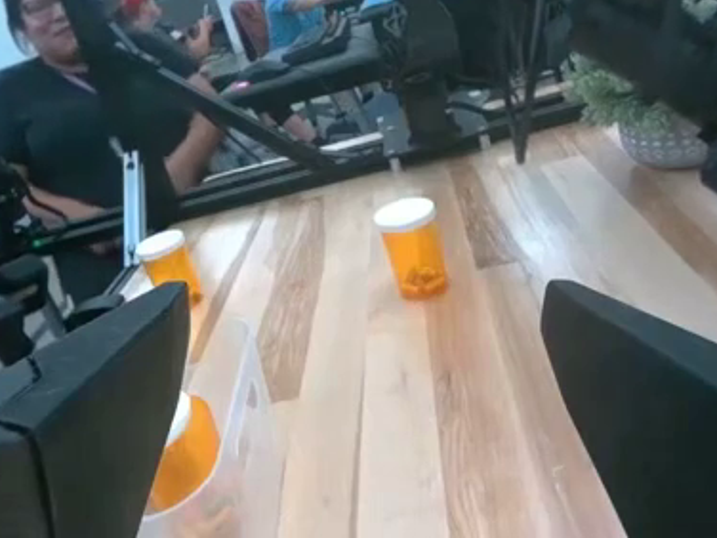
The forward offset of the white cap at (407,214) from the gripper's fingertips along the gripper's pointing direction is 32.3 centimetres.
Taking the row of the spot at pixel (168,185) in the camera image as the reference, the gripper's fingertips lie below it.
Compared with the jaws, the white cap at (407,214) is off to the right.
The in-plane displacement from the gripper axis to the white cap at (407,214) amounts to 5.9 centimetres to the right and 11.3 centimetres down.
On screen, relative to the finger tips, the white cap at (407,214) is higher.
